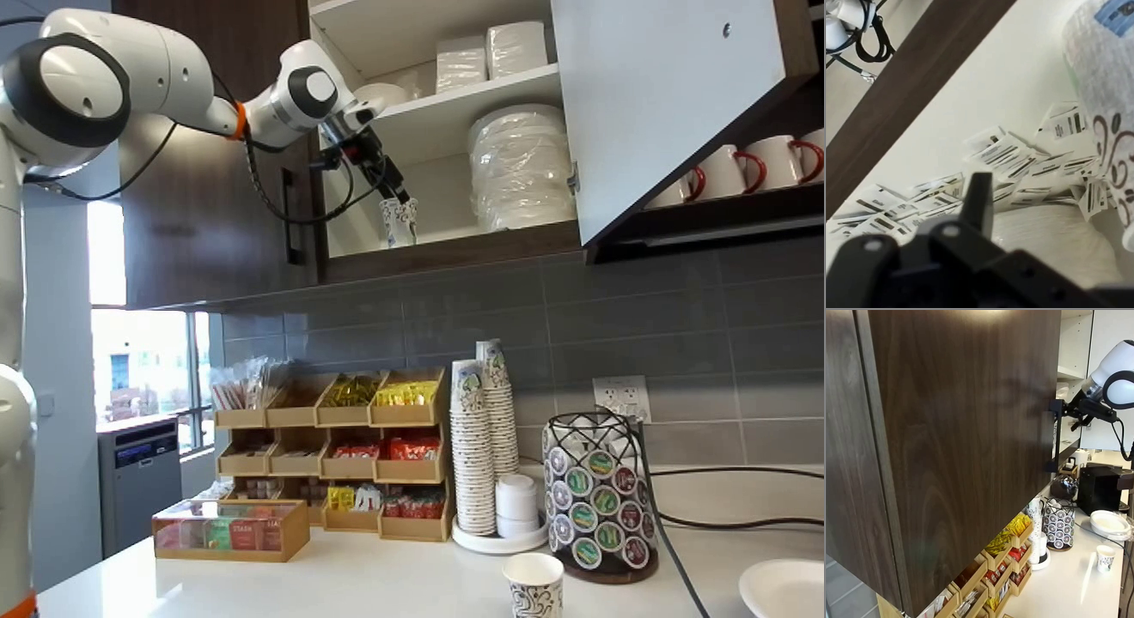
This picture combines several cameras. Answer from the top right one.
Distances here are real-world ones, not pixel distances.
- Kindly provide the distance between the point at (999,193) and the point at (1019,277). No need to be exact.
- 0.27 metres
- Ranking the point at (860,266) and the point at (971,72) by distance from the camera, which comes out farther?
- the point at (971,72)
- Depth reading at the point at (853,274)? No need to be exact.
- 0.10 metres
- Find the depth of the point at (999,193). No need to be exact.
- 0.36 metres
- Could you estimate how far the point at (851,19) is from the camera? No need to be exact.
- 0.68 metres
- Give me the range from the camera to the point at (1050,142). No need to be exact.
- 0.32 metres
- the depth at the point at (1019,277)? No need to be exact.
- 0.09 metres
